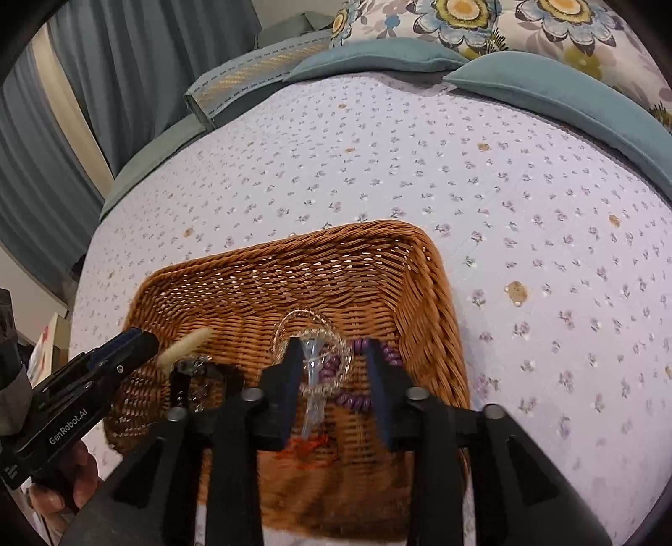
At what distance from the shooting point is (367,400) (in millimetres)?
152

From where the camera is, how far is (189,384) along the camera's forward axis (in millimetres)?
170

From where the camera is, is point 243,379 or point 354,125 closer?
point 243,379

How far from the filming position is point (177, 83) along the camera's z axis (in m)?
1.287

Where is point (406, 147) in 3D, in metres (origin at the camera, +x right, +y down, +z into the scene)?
(0.110, -0.202, 0.349)

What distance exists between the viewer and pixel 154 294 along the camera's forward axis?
22.9 centimetres

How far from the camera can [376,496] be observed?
0.107 metres

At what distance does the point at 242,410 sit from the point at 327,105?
0.646 m

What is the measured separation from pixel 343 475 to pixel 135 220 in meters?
0.677

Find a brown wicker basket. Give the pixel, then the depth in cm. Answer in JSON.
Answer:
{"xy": [293, 248], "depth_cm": 19.0}

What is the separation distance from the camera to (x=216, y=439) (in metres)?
0.056

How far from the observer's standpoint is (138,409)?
174 mm

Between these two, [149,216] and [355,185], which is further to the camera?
[149,216]

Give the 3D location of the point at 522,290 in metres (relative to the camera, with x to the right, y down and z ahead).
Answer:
(0.158, 0.010, 0.175)

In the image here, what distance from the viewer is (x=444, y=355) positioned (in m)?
0.115

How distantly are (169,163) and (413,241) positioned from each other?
897mm

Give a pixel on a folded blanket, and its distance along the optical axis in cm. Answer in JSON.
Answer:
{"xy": [252, 72], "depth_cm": 73.1}

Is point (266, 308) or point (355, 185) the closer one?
point (266, 308)

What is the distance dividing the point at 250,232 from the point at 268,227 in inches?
1.01

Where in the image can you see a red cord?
(306,447)

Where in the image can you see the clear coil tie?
(311,336)

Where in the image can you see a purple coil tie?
[356, 398]
